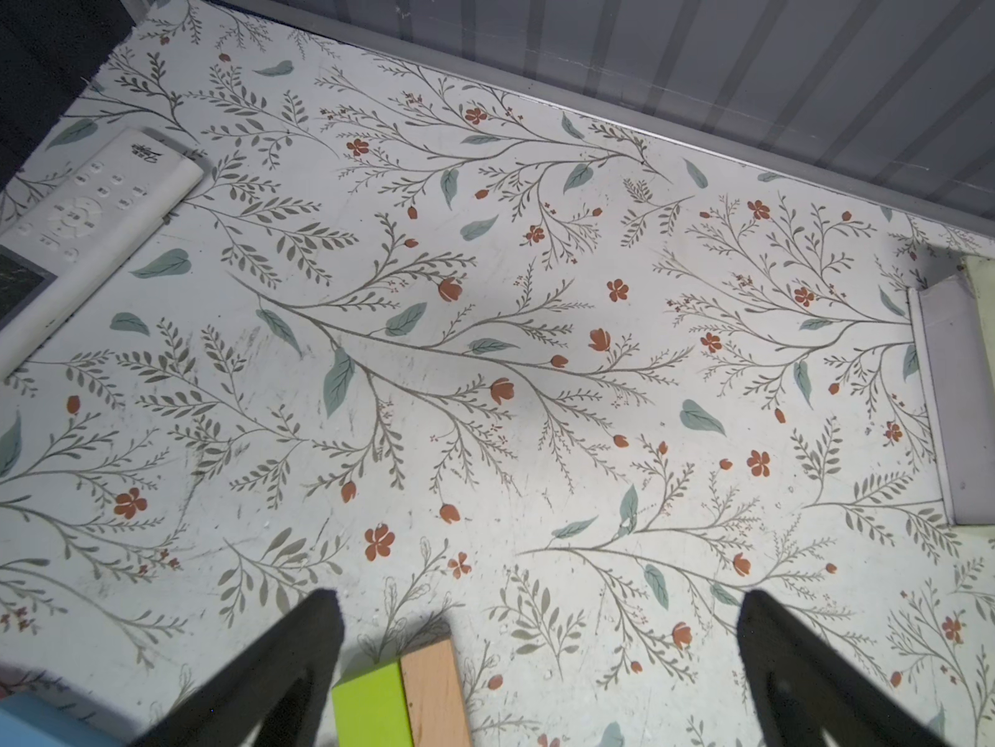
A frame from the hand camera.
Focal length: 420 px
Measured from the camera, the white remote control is 24.1 centimeters away.
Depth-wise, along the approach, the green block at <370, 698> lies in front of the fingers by 4.7 centimeters.
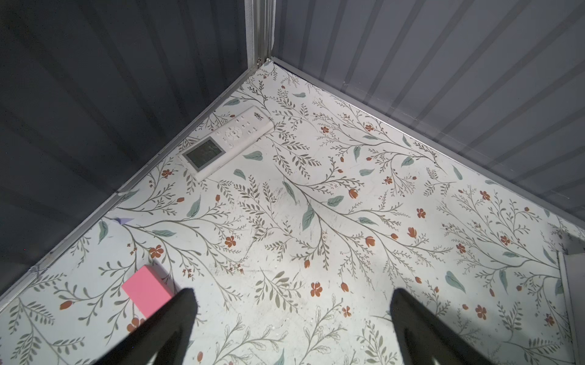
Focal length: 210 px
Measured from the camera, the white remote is 32.0 centimeters away.
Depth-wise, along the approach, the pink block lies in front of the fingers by 9.1 centimeters.
